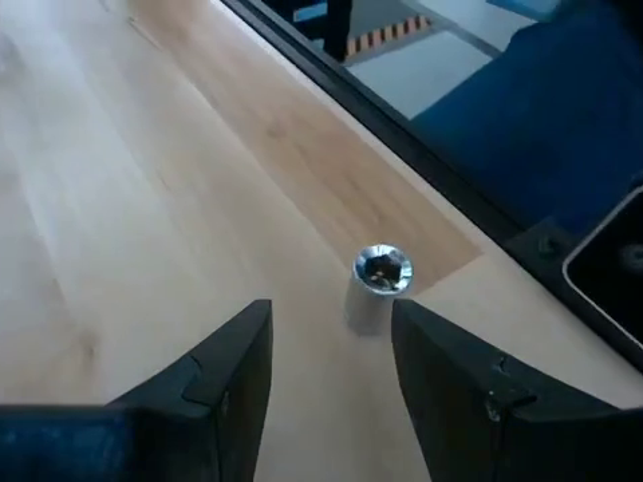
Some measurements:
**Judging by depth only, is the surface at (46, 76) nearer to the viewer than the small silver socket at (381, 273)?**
no

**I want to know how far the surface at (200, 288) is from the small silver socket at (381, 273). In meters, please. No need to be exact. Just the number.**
0.06

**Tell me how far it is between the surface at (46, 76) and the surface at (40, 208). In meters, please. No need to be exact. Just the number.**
0.09

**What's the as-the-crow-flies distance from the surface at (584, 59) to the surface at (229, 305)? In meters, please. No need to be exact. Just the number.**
0.53

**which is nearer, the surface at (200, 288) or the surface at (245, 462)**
surface at (245, 462)

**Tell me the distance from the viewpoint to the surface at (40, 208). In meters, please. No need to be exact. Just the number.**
0.16

